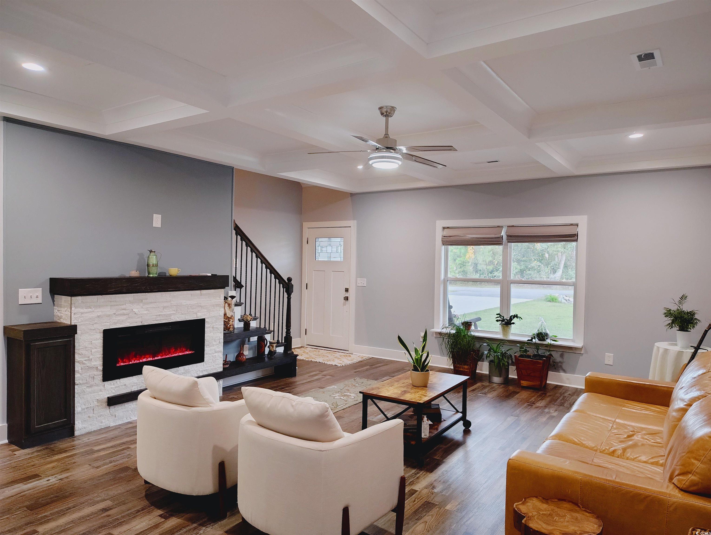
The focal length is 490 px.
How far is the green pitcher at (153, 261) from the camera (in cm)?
482.5
